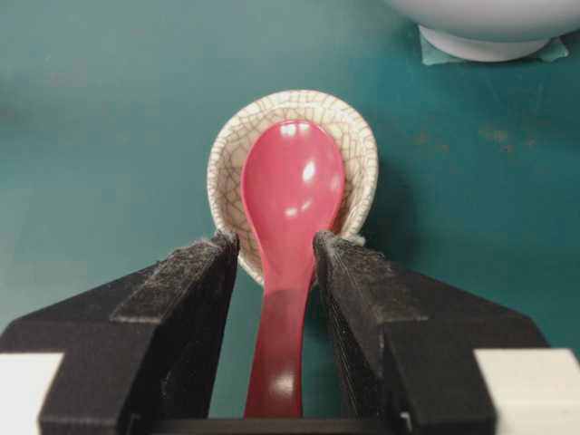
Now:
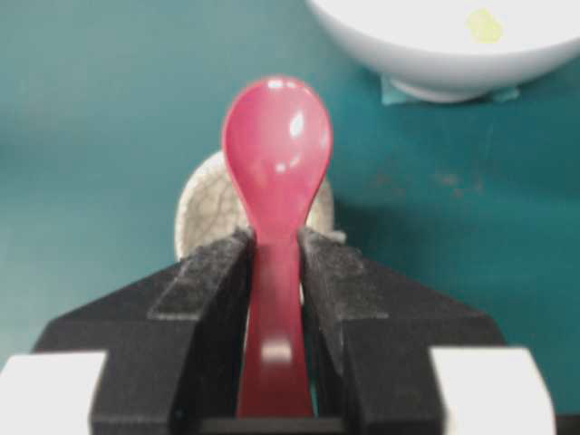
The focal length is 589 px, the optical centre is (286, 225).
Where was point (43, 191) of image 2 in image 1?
[67, 154]
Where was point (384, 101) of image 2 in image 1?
[425, 63]
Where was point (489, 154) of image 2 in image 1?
[541, 110]
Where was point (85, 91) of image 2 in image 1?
[114, 60]
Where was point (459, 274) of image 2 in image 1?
[512, 230]
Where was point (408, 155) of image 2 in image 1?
[451, 113]
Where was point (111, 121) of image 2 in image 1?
[140, 88]
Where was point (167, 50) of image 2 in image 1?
[197, 21]
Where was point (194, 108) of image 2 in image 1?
[224, 73]
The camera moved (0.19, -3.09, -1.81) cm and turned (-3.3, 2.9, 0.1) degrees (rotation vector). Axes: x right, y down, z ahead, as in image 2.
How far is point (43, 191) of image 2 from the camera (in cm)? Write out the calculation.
In image 1: (67, 154)
Lens distortion: small
With the camera's turn undone = (67, 154) rotated by (3.3, -2.9, -0.1) degrees = (30, 118)
Shift in y = 118 - 191 = -73 px
Pixels from centre = 118 - 225 = -107 px
Depth = (focal length × move down - pixels from centre × move ahead) / shift = (589 × (-3.09) - (-107) × (-1.81)) / (-73) = (-1820.01 - 193.67) / (-73) = -2013.68 / (-73) = 27.6 cm
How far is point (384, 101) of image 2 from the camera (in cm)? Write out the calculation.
In image 1: (425, 63)
Lens distortion: small
With the camera's turn undone = (425, 63) rotated by (3.3, -2.9, -0.1) degrees = (396, 28)
Shift in y = 28 - 101 = -73 px
Pixels from centre = 28 - 225 = -197 px
Depth = (focal length × move down - pixels from centre × move ahead) / shift = (589 × (-3.09) - (-197) × (-1.81)) / (-73) = (-1820.01 - 356.57) / (-73) = -2176.58 / (-73) = 29.8 cm
